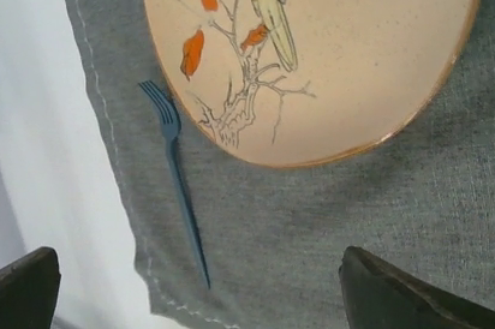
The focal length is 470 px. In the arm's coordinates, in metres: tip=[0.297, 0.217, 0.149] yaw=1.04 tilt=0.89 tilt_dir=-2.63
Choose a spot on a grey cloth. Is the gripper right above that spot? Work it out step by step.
Grey cloth: at (469, 201)
Going straight down, the gripper lands at: (400, 147)
Error right in the image ≈ 0.037 m
Error up in the image ≈ -0.017 m
Image right, in the arm's axes = (cos(yaw), sin(yaw)) = (cos(1.04), sin(1.04)) = (0.506, 0.862)
Image up, in the arm's axes = (-sin(yaw), cos(yaw)) = (-0.862, 0.506)
Move = error right × image right + error up × image up = 0.037 × (0.506, 0.862) + (-0.017) × (-0.862, 0.506) = (0.033, 0.023) m
New position = tip + move = (0.297, 0.217) + (0.033, 0.023) = (0.330, 0.240) m
Distance to move = √(0.033² + 0.023²) = 0.040 m
Lined up (within 0.02 m)? 0.040 ≥ 0.02, so no
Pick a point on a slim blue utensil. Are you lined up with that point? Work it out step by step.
Slim blue utensil: at (167, 112)
Going straight down, the gripper lands at: (400, 147)
Error right in the image ≈ -0.184 m
Error up in the image ≈ -0.026 m (measured parallel to the ground, though from here the point appears above the landing spot)
Image right, in the arm's axes = (cos(yaw), sin(yaw)) = (cos(1.04), sin(1.04)) = (0.506, 0.862)
Image up, in the arm's axes = (-sin(yaw), cos(yaw)) = (-0.862, 0.506)
Move = error right × image right + error up × image up = -0.184 × (0.506, 0.862) + (-0.026) × (-0.862, 0.506) = (-0.071, -0.172) m
New position = tip + move = (0.297, 0.217) + (-0.071, -0.172) = (0.226, 0.045) m
Distance to move = √((-0.071)² + (-0.172)²) = 0.186 m
Lined up (within 0.02 m)? 0.186 ≥ 0.02, so no
